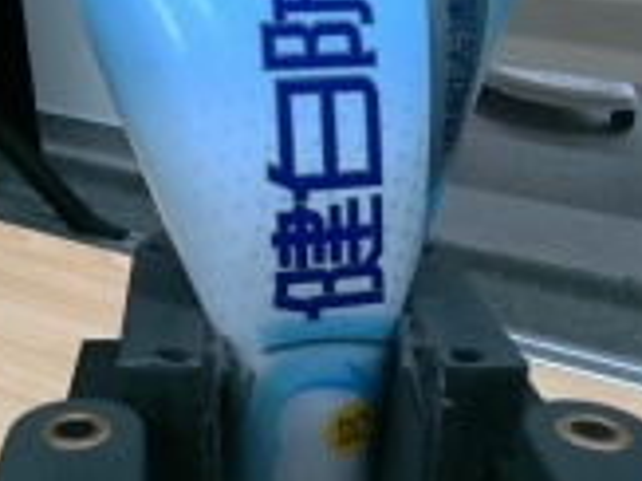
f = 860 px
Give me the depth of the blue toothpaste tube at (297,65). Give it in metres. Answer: Somewhere near 0.077 m.
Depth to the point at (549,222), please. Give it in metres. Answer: 1.649 m or so.
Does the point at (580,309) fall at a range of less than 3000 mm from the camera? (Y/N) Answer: Y
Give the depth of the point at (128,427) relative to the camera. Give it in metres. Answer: The point at (128,427) sits about 0.069 m away.
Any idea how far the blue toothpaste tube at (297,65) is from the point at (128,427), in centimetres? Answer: 3.5 cm
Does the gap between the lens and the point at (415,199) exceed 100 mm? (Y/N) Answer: N
